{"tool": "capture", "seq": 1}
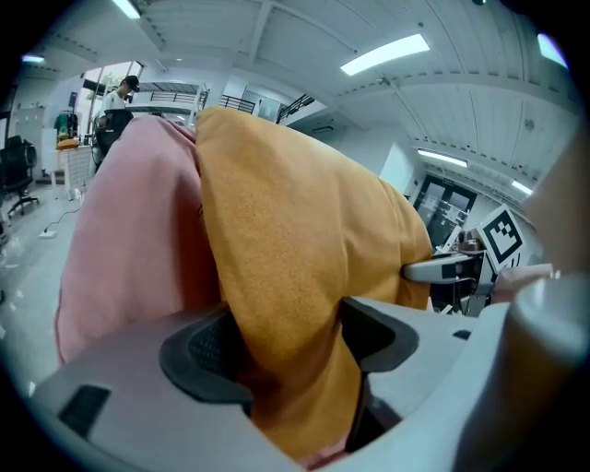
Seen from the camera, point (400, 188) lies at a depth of 3.36m.
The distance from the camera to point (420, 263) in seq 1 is 0.15m.
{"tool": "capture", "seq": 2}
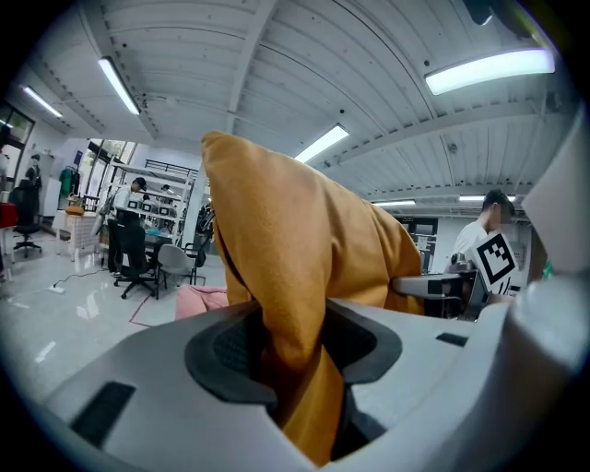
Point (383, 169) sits 2.51m from the camera.
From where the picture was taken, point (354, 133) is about 1.78m away.
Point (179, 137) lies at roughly 2.30m from the camera.
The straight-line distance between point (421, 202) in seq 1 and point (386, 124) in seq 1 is 3.10m.
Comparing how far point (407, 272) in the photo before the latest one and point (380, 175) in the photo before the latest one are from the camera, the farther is point (380, 175) in the photo before the latest one.
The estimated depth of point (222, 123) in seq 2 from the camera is 1.93m.
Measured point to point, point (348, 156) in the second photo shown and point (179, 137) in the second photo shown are 3.74m apart.
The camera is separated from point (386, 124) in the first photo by 2.58m.
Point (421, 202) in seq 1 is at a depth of 3.95m.
